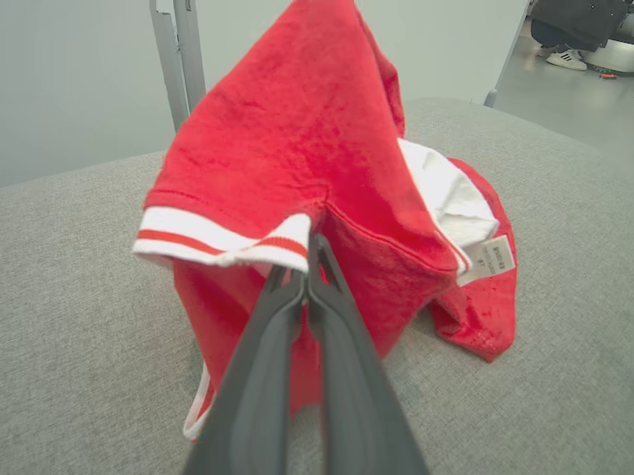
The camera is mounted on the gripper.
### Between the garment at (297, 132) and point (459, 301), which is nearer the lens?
the garment at (297, 132)

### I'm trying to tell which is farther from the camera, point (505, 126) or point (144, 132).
point (144, 132)

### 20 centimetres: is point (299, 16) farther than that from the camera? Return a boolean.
false

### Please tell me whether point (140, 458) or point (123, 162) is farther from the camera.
point (123, 162)

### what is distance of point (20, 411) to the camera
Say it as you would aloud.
fourteen centimetres

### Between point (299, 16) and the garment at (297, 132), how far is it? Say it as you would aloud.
four centimetres

